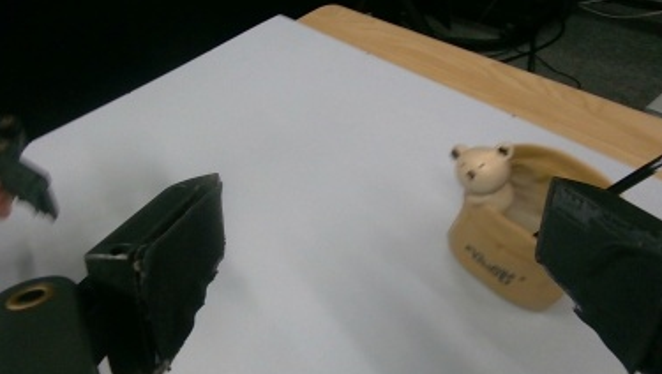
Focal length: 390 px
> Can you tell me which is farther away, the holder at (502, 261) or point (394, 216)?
point (394, 216)
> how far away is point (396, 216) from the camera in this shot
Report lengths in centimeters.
~30.6 cm
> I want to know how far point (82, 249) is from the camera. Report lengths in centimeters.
~34.4 cm
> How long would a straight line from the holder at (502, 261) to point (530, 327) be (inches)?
~2.1 in
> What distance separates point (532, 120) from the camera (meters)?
~0.375 m
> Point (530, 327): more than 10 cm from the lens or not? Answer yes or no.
yes
